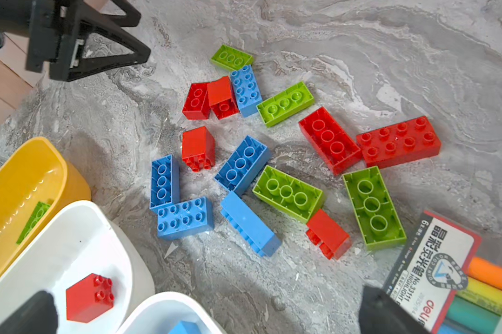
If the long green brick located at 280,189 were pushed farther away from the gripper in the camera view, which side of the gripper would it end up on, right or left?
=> Right
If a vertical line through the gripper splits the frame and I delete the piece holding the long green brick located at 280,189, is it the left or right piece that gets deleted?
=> Right
